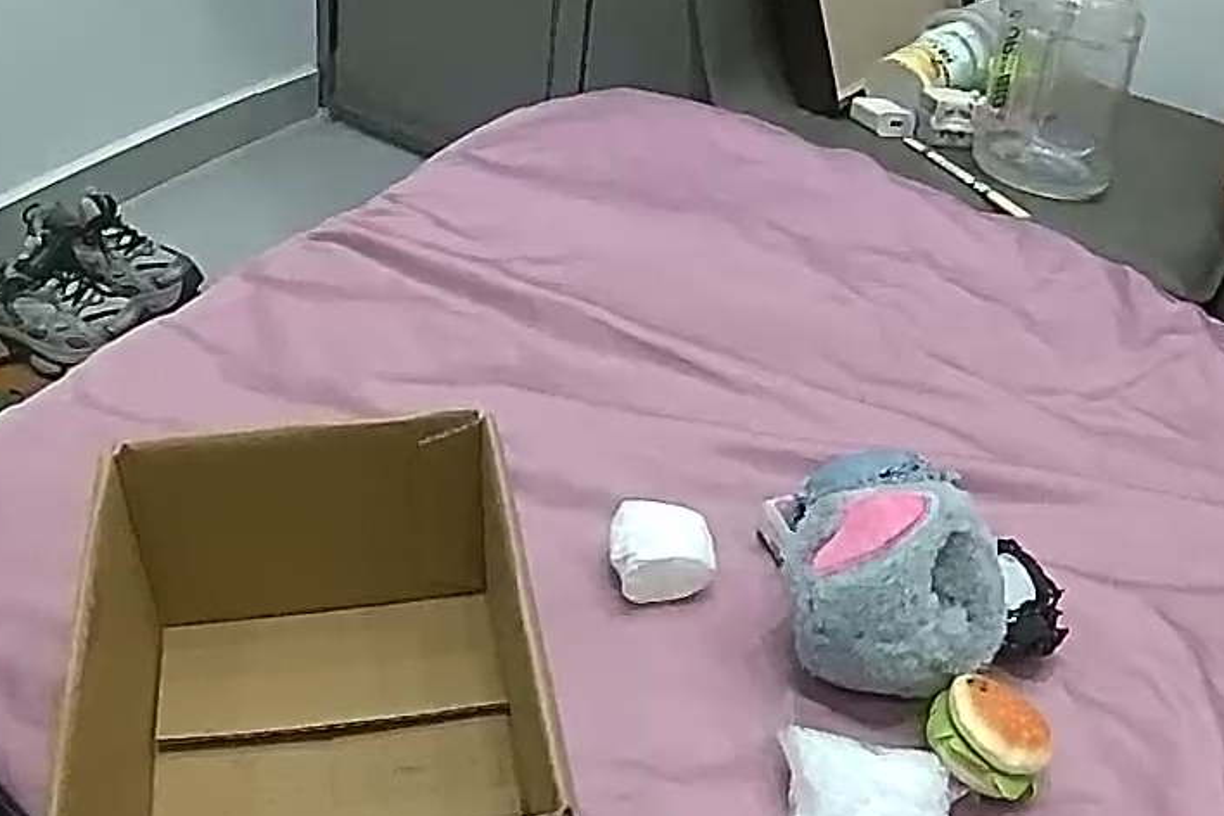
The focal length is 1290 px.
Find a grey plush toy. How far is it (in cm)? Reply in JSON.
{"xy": [889, 588], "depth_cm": 47.6}
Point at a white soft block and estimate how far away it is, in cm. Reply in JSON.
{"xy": [664, 554], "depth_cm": 54.6}
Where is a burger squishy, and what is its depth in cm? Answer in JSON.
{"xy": [993, 739], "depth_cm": 46.0}
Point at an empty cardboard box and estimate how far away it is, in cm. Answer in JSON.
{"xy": [310, 701], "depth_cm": 50.8}
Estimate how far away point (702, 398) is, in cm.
66.8
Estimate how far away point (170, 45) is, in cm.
164.4
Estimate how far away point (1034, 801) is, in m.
0.480
